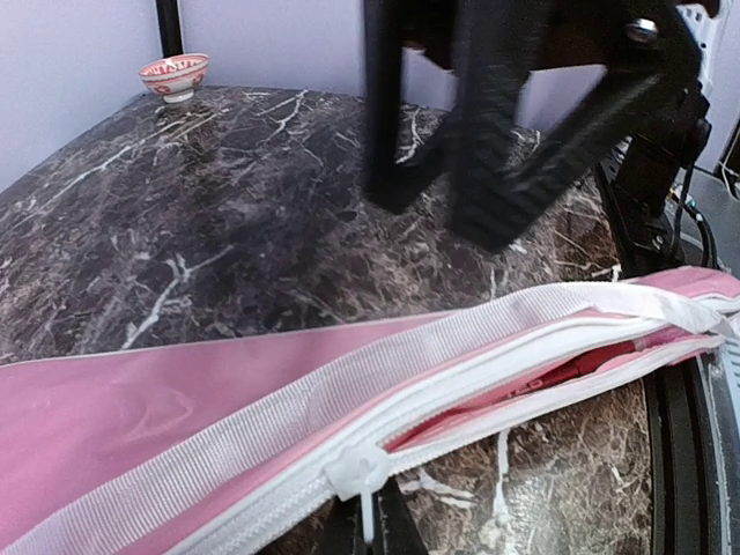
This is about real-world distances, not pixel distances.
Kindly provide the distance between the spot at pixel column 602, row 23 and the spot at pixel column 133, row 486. roughly 8.8 inches
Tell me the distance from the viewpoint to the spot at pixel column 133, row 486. roughly 5.3 inches
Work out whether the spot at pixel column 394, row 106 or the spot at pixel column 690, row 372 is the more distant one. the spot at pixel column 690, row 372
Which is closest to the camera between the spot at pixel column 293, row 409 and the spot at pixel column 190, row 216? the spot at pixel column 293, row 409
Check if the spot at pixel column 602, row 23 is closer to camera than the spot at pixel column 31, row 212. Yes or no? yes
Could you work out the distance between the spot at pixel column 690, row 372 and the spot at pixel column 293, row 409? roughly 10.8 inches
